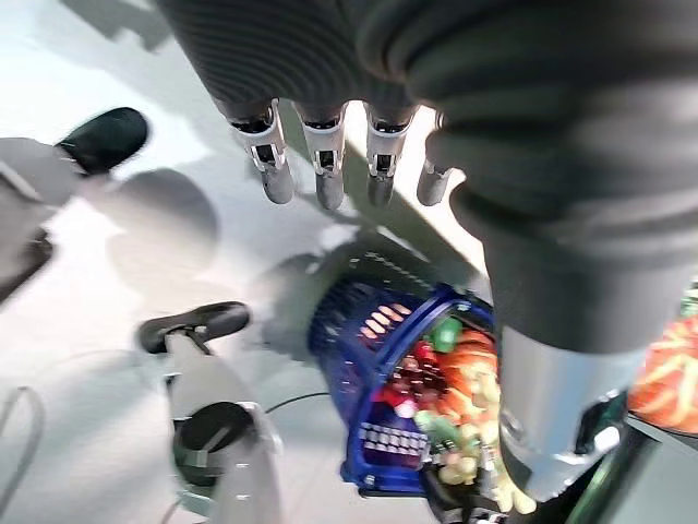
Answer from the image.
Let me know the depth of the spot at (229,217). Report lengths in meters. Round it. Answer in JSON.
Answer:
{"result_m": 0.65}
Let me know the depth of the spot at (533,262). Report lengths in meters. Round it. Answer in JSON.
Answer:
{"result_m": 0.06}
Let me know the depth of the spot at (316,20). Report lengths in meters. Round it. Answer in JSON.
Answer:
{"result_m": 0.06}
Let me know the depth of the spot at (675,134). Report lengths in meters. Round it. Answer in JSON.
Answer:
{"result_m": 0.04}
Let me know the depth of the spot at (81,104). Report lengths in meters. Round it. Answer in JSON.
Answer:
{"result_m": 0.51}
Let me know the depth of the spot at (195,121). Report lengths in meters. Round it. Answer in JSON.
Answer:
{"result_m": 0.58}
